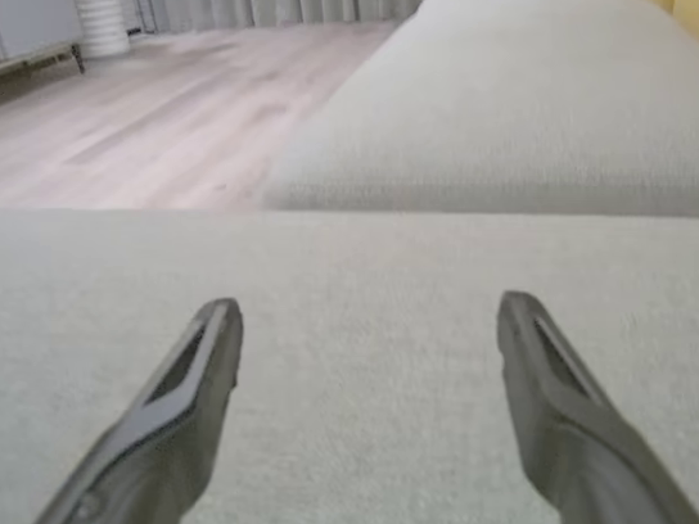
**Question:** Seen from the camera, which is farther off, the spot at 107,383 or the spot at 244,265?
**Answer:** The spot at 244,265

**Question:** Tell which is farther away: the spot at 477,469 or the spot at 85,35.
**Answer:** The spot at 85,35

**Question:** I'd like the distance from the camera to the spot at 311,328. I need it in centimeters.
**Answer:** Approximately 31.2 cm

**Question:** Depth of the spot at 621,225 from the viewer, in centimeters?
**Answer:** Approximately 40.2 cm

